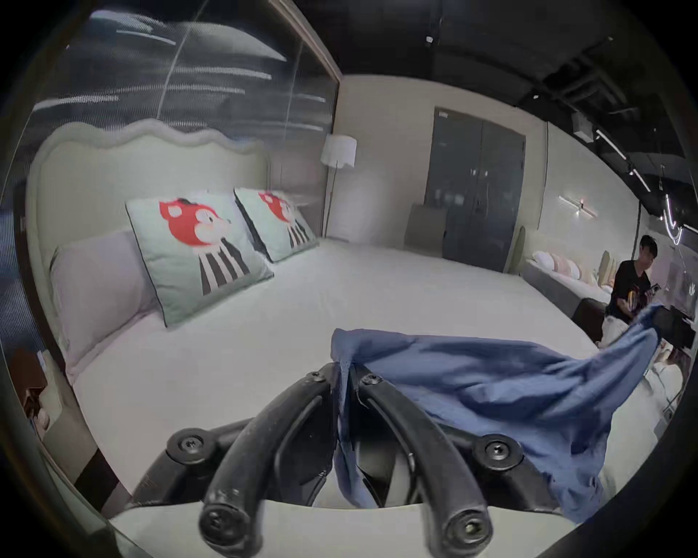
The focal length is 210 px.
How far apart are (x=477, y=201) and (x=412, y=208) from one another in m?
1.281

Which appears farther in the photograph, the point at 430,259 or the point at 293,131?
the point at 293,131

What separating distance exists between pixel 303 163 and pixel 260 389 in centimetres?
214.9

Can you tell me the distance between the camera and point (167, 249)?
0.398 meters

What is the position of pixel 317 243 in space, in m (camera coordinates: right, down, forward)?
(-0.186, -0.205, 1.180)

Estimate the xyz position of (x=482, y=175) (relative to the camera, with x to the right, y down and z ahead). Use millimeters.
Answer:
(1819, -1416, 2214)

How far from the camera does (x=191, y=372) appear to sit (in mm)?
288

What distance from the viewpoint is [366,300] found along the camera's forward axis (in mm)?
641

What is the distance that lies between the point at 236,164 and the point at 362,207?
6.399 feet

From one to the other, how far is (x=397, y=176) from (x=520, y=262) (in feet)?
6.918

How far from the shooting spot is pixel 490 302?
714 mm

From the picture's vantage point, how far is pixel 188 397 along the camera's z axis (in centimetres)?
23.8

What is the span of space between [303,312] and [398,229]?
2.474m

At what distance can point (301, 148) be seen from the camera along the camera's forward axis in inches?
71.01

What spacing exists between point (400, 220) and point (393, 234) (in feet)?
0.737

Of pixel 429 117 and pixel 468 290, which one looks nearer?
pixel 468 290

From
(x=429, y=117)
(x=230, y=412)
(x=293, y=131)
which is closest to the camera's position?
(x=230, y=412)

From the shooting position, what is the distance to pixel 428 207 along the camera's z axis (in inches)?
73.51

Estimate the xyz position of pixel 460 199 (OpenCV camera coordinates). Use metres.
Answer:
(1.499, -1.073, 2.426)

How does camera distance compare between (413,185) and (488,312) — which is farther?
(413,185)

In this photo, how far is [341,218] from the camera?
9.262 ft

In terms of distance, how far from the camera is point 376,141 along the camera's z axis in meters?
2.377

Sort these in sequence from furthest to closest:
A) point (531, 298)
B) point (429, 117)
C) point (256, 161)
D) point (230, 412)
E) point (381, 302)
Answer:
point (429, 117) > point (256, 161) > point (531, 298) > point (381, 302) > point (230, 412)
